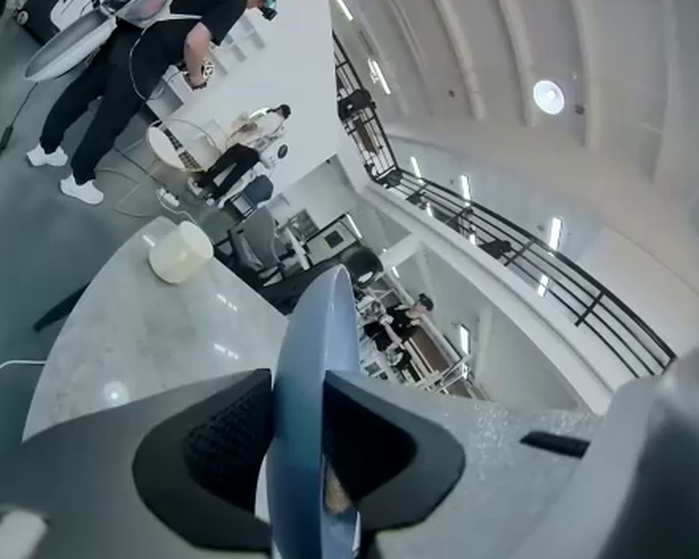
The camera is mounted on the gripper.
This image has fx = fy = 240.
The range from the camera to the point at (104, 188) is 0.99 m.
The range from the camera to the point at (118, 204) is 1.09 m.
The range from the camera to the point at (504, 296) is 3.17 m.
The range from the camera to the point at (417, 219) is 4.46 m.
